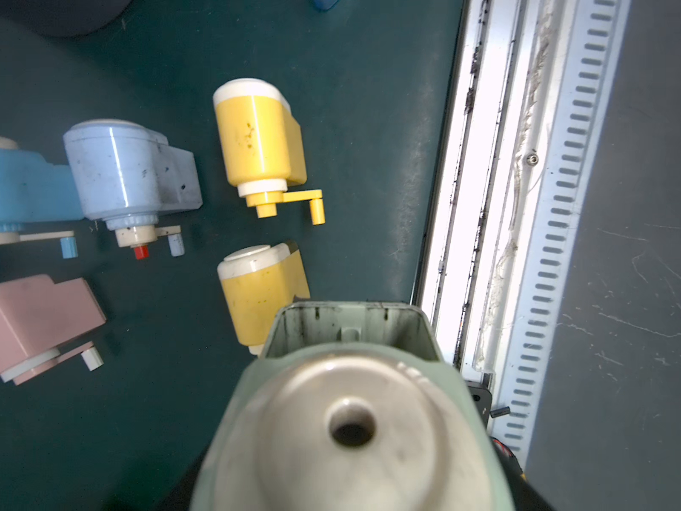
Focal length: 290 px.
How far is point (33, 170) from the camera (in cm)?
24.2
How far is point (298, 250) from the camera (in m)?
0.272
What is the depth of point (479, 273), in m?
0.271
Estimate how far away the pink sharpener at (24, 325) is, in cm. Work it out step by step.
Physical span ≈ 7.6 cm
Edges: (16, 280), (35, 376)
Span in the image = √((35 − 16)² + (376 − 280)²) = 98 px
Distance from the camera = focal length × physical span / span in the image = 290 × 7.6 / 98 = 22.5 cm
